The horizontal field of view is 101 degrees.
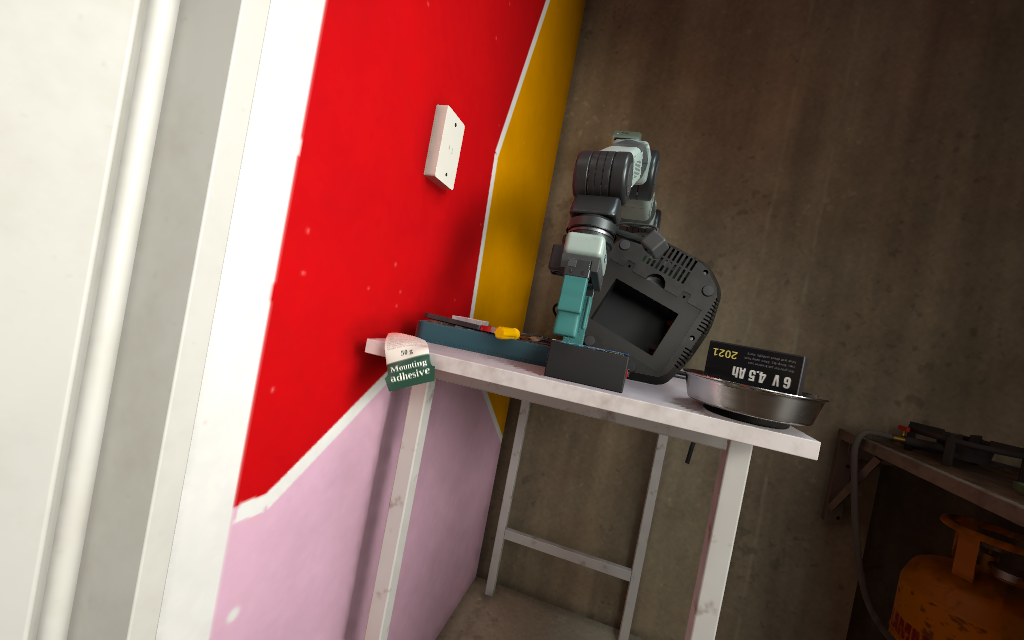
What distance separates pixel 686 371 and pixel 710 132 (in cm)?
117.7

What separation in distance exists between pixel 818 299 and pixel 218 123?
58.52 inches

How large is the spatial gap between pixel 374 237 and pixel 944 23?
67.87 inches

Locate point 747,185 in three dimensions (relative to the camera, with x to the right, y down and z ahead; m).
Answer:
(0.741, -0.423, 1.337)

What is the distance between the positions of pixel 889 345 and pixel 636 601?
1093 mm

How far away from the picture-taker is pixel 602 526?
1415 millimetres

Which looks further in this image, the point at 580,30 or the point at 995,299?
the point at 580,30

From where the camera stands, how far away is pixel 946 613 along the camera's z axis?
1016 mm

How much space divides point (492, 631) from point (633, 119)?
1690 mm

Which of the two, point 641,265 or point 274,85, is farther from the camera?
point 641,265

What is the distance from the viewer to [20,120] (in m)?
0.323

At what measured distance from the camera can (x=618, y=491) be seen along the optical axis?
1.405m

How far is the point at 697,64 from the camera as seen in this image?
4.559ft

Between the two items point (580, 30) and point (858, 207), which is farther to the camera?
point (580, 30)

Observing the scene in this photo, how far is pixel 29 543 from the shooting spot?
347mm

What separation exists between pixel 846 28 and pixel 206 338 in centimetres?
180.4

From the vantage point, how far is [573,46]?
4.757ft

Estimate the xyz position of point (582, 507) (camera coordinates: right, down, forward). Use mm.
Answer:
(238, 633, 1434)

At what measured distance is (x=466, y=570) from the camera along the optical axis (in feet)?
4.552

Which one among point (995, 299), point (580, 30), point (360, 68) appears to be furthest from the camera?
point (580, 30)

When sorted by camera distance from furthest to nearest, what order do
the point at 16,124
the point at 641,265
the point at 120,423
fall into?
the point at 641,265 → the point at 120,423 → the point at 16,124

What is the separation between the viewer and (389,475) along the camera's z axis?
76.4 centimetres

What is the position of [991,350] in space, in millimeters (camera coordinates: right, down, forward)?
(1310, 83, 1160)
